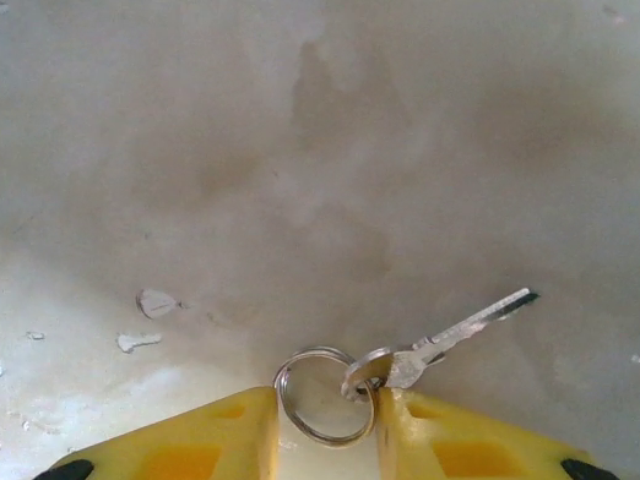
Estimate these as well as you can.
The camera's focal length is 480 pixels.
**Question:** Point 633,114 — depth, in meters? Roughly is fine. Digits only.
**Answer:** 0.08

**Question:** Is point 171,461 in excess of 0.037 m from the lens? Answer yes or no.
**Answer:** yes

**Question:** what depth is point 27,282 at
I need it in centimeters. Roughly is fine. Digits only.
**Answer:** 11

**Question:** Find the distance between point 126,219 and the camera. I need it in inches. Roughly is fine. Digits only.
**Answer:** 4

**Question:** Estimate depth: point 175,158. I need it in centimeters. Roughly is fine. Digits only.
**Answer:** 10

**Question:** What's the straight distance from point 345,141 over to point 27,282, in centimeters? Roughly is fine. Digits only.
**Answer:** 8

